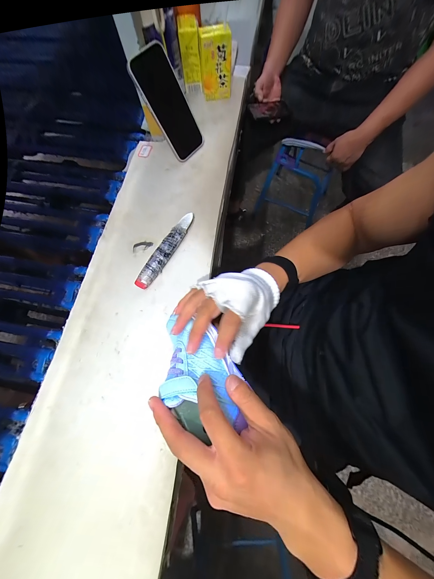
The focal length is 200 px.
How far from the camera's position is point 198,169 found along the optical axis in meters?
0.424

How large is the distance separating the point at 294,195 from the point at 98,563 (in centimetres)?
172.5

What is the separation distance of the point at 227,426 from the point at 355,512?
0.158 metres

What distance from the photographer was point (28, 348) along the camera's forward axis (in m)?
0.397

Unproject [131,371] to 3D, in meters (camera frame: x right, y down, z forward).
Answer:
(-0.133, 0.128, 0.316)

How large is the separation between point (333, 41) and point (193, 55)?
43.1 centimetres

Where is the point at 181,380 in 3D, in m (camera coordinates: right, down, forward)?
(-0.040, 0.102, 0.227)

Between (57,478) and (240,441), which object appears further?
(57,478)

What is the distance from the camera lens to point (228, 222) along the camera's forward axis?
1.143 metres

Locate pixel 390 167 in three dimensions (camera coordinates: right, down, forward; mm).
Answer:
(621, -436, 723)

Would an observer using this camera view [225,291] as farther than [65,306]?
No

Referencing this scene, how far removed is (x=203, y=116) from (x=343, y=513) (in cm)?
72.4

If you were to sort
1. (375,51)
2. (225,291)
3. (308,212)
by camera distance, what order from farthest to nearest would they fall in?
(308,212), (375,51), (225,291)

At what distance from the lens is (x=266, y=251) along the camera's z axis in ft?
3.937

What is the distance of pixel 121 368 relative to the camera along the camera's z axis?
317mm

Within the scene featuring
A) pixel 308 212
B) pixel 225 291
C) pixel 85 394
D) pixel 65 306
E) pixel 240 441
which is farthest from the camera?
pixel 308 212

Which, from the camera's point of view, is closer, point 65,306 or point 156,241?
point 156,241

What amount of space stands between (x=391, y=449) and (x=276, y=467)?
0.146 meters

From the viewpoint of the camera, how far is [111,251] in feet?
1.236

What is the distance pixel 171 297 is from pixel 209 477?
0.242 metres

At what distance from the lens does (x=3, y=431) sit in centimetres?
35.3

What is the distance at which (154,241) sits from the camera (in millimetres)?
386

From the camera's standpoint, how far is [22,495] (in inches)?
10.51
